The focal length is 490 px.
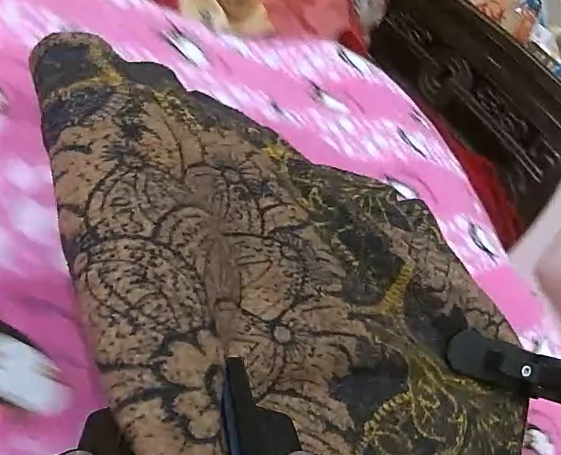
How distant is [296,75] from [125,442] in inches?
19.56

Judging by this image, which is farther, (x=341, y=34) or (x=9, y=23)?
(x=341, y=34)

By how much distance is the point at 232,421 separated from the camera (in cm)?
9.0

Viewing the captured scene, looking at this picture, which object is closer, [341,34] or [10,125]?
[10,125]

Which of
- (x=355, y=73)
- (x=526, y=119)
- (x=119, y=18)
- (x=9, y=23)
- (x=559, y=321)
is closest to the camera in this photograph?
(x=9, y=23)

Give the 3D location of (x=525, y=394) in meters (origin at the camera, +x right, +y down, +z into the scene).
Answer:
(0.122, 0.076, 0.201)

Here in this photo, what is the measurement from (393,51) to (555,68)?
0.71m

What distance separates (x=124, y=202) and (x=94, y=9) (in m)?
0.29

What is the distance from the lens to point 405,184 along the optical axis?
0.47 m

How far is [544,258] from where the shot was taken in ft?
2.30

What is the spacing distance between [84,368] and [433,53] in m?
1.31

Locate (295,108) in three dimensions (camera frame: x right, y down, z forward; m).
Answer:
(0.017, -0.114, 0.459)

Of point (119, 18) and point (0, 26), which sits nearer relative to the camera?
point (0, 26)

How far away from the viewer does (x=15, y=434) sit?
5.62 inches

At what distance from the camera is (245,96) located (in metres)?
0.40

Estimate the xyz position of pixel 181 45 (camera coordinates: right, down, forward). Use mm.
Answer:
(-80, -156, 387)

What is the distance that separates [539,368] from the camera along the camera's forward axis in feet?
0.65

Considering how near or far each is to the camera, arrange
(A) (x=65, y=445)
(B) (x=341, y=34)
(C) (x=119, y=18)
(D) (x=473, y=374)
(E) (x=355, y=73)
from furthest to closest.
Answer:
(B) (x=341, y=34), (E) (x=355, y=73), (C) (x=119, y=18), (D) (x=473, y=374), (A) (x=65, y=445)

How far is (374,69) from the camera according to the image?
627mm

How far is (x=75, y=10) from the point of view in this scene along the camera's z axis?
0.31 meters

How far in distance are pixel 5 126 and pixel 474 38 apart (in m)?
1.24

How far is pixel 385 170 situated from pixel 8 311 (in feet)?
1.25

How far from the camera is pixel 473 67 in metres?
1.17
